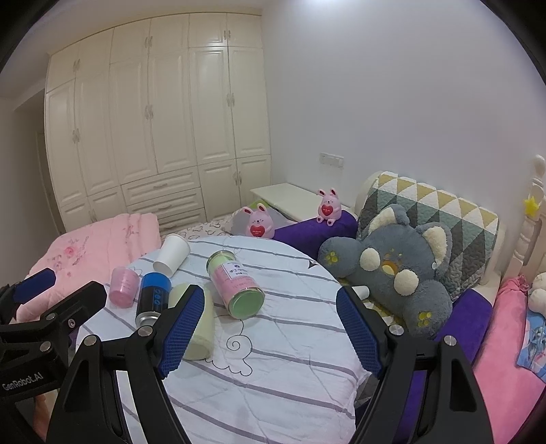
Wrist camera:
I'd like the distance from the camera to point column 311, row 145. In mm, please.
1508 mm

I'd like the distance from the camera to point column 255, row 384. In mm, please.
223 mm

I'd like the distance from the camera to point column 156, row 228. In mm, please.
1309 mm

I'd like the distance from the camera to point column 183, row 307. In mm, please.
90 mm

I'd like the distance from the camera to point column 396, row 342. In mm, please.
64 mm

